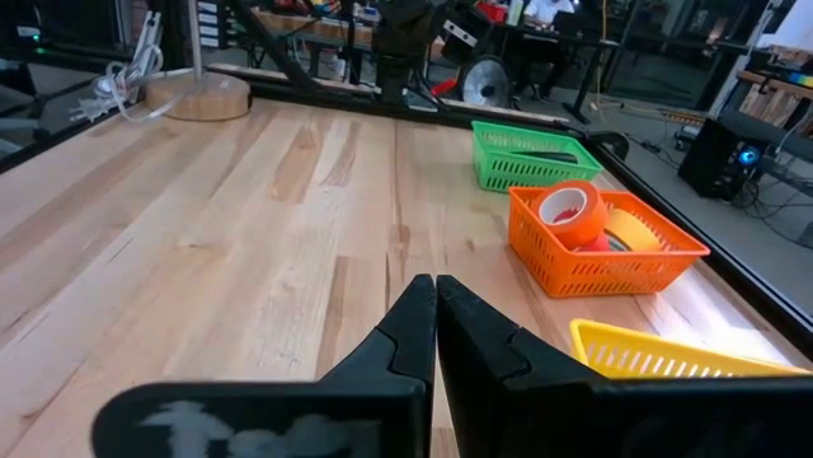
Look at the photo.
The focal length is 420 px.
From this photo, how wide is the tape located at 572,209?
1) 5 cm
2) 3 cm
1
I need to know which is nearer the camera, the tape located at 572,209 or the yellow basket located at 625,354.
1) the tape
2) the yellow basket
2
